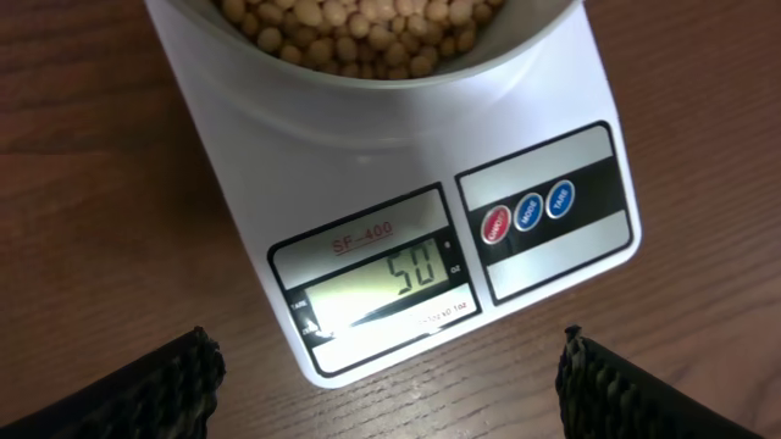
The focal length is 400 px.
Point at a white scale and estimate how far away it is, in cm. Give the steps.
Position in the image: (416, 232)
Opposite edges: (227, 200), (596, 53)
Size in the image = √((596 − 227)² + (200 − 53)²) = 397 px
Physical size ≈ 15.1 cm
Depth = focal length × physical size ÷ size in the image = 400 × 15.1 ÷ 397 = 15.2 cm
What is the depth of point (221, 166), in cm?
13.5
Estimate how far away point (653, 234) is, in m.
0.187
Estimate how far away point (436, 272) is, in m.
0.153
